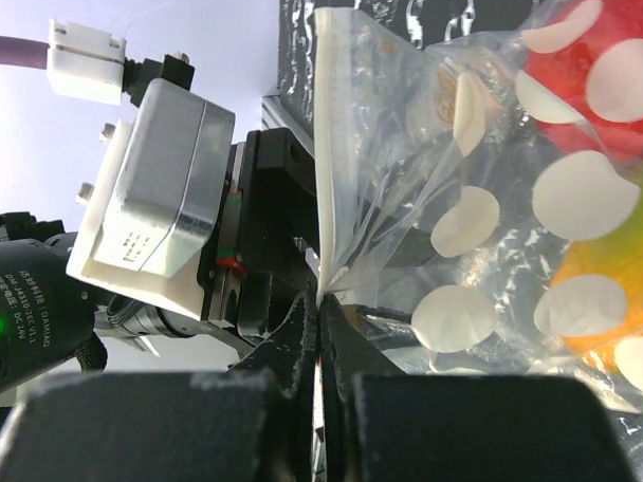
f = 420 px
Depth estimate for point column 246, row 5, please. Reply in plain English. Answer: The z-distance from the camera to point column 246, row 5 is 63.6 cm.
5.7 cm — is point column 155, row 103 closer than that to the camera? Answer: No.
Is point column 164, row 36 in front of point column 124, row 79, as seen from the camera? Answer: No.
